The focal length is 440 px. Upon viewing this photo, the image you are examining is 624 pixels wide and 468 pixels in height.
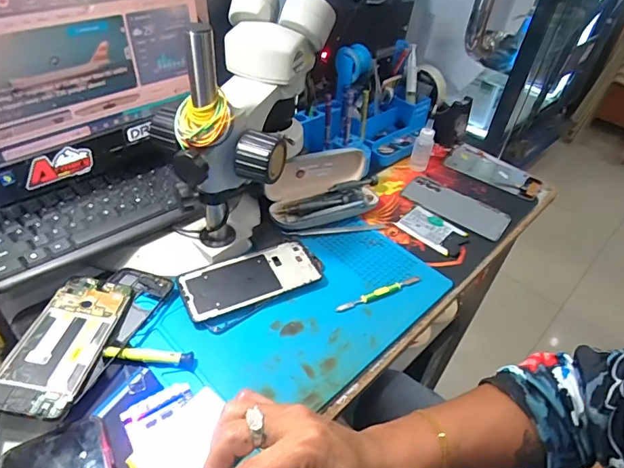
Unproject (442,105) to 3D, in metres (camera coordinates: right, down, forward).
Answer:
(0.243, -0.240, 0.819)

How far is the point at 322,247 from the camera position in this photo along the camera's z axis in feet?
1.88

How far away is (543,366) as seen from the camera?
0.39 metres

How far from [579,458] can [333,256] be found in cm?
32.5

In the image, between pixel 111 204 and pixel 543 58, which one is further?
pixel 543 58

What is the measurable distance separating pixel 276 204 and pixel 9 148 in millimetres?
303

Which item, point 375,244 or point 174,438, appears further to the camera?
point 375,244

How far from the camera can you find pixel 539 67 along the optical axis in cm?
201.7

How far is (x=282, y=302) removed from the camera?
19.56 inches

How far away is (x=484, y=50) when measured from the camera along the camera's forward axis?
2.613 feet

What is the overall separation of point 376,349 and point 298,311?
0.10 meters

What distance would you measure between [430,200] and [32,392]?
542mm

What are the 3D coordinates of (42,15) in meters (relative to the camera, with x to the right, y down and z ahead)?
(-0.248, -0.201, 0.409)

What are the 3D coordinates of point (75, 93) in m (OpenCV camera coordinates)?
(-0.246, -0.146, 0.461)

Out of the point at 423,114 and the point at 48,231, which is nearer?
the point at 48,231

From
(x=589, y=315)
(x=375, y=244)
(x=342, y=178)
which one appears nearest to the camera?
(x=375, y=244)

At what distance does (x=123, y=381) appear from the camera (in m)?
0.42

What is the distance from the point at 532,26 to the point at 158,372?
1.94 m

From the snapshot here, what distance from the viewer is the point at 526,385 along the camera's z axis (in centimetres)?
37.9

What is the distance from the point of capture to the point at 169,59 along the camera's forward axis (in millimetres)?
512

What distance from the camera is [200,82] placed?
16.06 inches

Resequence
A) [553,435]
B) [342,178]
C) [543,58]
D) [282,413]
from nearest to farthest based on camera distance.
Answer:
1. [282,413]
2. [553,435]
3. [342,178]
4. [543,58]

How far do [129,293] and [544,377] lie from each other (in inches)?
16.52
